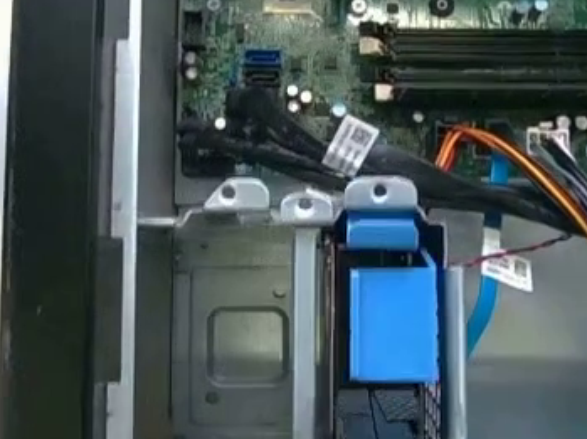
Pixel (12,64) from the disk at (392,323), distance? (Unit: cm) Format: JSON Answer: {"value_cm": 10.4}
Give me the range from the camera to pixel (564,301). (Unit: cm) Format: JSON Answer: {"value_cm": 31.7}
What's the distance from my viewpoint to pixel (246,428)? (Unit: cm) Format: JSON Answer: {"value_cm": 31.6}
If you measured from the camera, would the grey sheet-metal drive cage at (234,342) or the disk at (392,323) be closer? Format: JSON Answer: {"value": "disk"}
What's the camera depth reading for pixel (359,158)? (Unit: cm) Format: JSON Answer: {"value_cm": 23.4}
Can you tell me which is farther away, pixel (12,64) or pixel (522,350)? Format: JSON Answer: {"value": "pixel (522,350)"}
